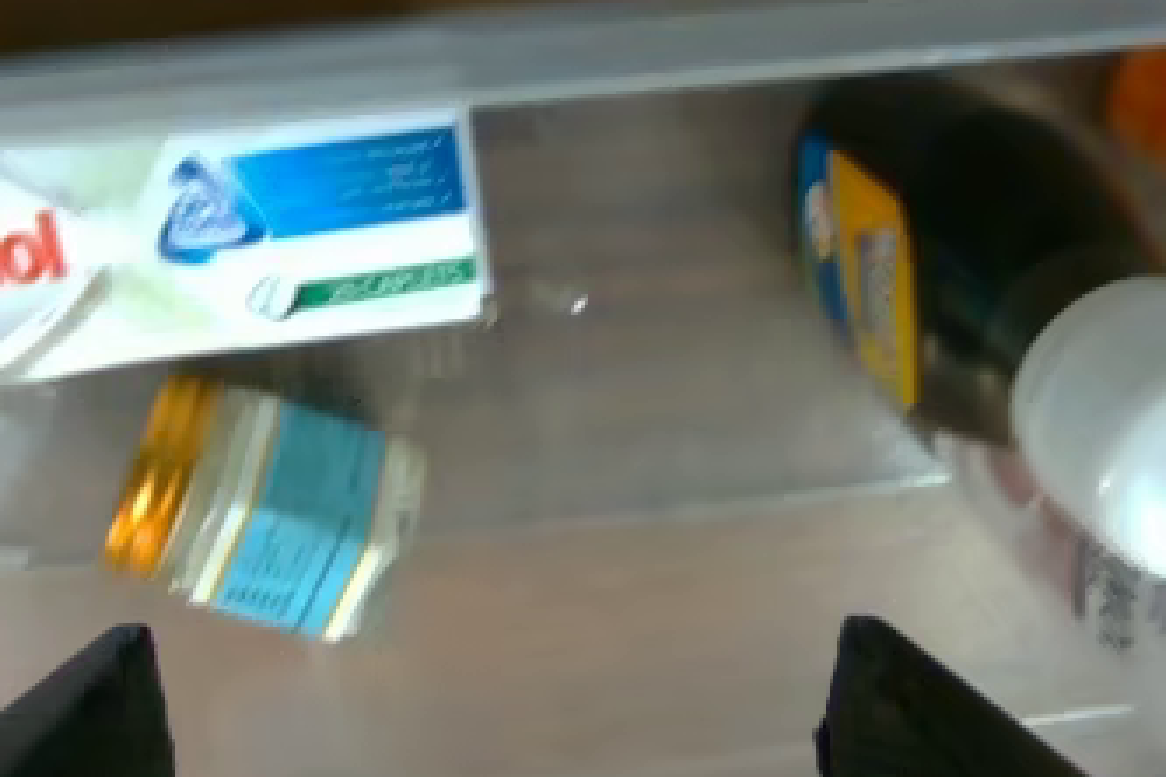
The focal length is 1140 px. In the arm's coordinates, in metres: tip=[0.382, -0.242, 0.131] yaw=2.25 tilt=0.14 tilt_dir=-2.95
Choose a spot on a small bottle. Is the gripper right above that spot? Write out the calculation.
Small bottle: pixel (159, 474)
Going straight down, the gripper lands at: (465, 275)
Error right in the picture ≈ -0.054 m
Error up in the picture ≈ -0.036 m
Picture right, in the arm's axes = (cos(yaw), sin(yaw)) = (cos(2.25), sin(2.25)) = (-0.628, 0.778)
Picture up, in the arm's axes = (-sin(yaw), cos(yaw)) = (-0.778, -0.628)
Move = error right * picture right + error up * picture up = -0.054 * (-0.628, 0.778) + (-0.036) * (-0.778, -0.628) = (0.062, -0.019) m
New position = tip + move = (0.382, -0.242) + (0.062, -0.019) = (0.444, -0.261) m
Length of the move = sqrt(0.062^2 + (-0.019)^2) = 0.065 m
Lined up (within 0.02 m)? 0.065 >= 0.02, so no
